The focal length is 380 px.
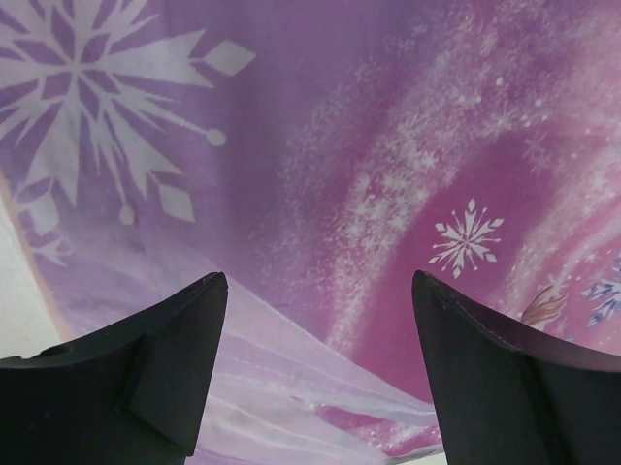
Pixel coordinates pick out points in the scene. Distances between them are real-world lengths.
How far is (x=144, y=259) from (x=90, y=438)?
110 millimetres

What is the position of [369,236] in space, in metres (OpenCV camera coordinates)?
(0.026, 0.002, 0.185)

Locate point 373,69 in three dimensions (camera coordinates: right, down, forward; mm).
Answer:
(23, -67, 154)

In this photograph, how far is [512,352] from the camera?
0.072 m

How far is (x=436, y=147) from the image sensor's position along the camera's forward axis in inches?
6.84

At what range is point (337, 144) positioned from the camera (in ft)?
0.539

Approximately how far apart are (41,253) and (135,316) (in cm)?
9.0

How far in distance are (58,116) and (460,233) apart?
0.600ft

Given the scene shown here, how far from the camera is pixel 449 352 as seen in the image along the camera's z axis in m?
0.106

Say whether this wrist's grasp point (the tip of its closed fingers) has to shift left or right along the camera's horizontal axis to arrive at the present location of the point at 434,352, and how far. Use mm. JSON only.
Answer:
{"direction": "right", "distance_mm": 37}

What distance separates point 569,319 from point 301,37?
0.237 meters

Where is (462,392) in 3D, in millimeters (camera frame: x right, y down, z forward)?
(38, 41, 96)

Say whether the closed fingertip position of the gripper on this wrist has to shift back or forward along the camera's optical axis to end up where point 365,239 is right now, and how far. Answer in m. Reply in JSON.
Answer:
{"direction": "forward", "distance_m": 0.036}

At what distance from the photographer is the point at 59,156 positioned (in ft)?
0.470

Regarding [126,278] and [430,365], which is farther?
[126,278]

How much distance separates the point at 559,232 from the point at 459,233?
6.3 centimetres

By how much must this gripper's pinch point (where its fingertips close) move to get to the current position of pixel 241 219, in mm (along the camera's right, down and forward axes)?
(-34, -25, 19)

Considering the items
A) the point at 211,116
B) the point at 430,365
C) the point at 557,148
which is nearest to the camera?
the point at 430,365

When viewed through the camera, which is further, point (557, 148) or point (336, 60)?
point (557, 148)

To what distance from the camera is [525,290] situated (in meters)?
0.221

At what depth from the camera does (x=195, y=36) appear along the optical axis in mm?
137

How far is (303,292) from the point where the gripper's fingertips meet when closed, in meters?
0.042

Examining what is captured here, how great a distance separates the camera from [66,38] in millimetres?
129

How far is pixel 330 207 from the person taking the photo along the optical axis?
0.175 meters

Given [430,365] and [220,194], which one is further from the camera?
[220,194]

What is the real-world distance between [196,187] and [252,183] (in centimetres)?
2.4

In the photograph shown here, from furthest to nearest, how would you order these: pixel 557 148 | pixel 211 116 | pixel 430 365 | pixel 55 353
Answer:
1. pixel 557 148
2. pixel 211 116
3. pixel 430 365
4. pixel 55 353
